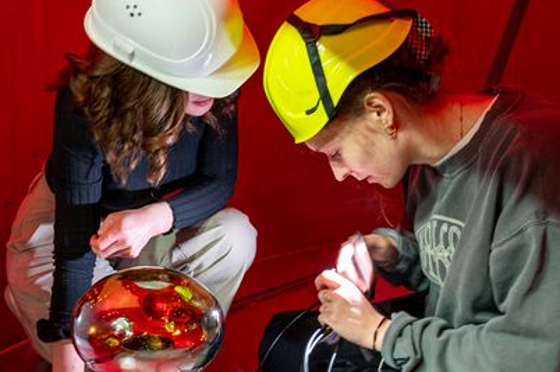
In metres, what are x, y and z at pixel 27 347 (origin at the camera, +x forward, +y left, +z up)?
(2.61, 0.80, -0.52)

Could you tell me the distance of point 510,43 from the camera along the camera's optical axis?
9.38 feet

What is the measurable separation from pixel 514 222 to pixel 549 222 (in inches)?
2.5

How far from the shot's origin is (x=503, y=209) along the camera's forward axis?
62.7 inches

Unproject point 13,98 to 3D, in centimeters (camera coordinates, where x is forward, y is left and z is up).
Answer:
(246, 81, 27)

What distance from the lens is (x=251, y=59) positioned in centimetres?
193

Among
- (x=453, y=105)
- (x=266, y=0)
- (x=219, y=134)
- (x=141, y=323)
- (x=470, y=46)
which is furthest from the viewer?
(x=470, y=46)

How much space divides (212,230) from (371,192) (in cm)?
205

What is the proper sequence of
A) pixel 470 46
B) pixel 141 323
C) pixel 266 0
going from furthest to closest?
pixel 470 46 > pixel 266 0 > pixel 141 323

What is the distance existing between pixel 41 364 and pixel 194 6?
50.7 inches

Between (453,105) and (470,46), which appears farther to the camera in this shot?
(470,46)

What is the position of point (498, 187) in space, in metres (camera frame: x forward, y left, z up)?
(1.59, -0.40, 0.00)

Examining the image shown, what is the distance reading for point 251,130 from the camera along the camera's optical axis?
3.70m

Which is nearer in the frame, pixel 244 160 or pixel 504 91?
pixel 504 91

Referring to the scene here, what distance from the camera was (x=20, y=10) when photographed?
2.43 m

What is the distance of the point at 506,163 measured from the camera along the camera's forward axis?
5.20 feet

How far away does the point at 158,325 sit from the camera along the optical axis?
4.74ft

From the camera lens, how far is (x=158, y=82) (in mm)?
1853

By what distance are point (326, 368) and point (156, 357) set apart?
28.6 inches

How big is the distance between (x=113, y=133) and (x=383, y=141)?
63 centimetres

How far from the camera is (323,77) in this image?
1532 mm

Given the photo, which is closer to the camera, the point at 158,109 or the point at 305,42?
the point at 305,42

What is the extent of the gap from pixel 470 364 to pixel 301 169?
2449mm
